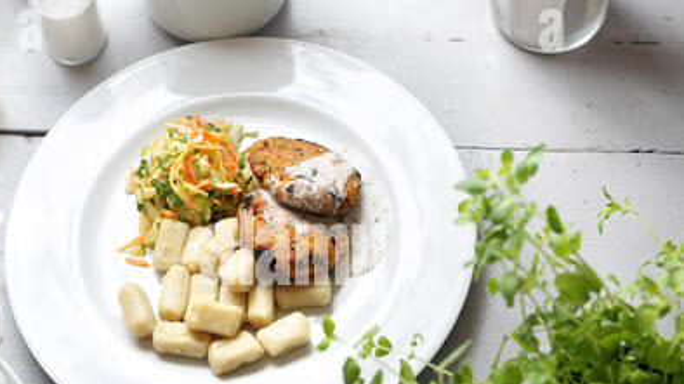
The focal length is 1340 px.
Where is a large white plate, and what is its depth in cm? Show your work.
Position in the image: (105, 219)
Endpoints: (18, 320), (455, 153)
Apparent span = sqrt((455 - 18)**2 + (320 - 153)**2) = 468 px
Physical span ~ 30.3 cm
Distance from the camera = focal length * physical span / apparent span = 1340 * 30.3 / 468 = 86.8 cm
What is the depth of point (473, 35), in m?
0.967
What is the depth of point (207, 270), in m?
0.858
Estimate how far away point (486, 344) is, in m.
0.850
